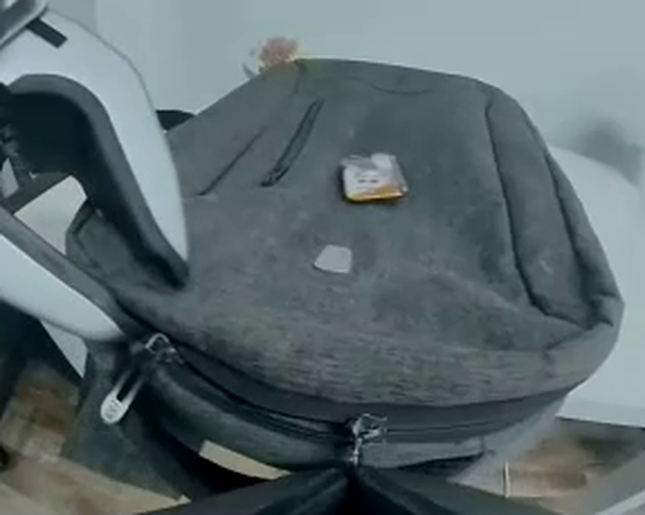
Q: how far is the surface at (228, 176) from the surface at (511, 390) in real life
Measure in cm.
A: 22
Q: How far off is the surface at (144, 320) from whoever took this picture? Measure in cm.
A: 13
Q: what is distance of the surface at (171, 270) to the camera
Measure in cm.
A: 13
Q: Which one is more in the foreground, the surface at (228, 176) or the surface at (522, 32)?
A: surface at (228, 176)
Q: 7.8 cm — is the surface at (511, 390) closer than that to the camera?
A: No
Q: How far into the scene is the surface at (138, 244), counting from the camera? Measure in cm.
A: 12
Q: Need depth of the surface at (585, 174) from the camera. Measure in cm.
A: 49
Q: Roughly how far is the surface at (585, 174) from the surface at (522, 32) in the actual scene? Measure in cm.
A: 38
